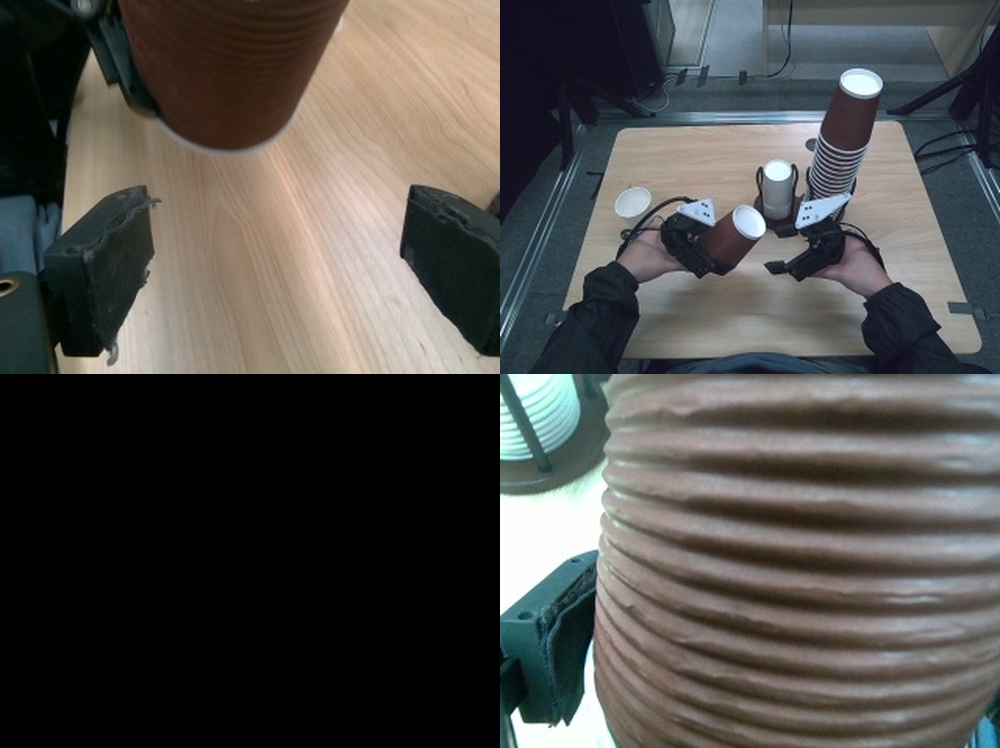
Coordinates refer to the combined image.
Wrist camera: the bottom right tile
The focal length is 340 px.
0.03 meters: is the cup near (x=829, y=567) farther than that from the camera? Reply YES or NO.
YES

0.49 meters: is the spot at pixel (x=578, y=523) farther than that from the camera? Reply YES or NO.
NO

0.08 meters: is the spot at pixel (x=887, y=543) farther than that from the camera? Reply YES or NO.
NO

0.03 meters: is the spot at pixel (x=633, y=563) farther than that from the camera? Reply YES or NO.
YES

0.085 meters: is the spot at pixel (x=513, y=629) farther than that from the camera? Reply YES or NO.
NO

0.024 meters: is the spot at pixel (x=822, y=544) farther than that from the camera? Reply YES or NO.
YES

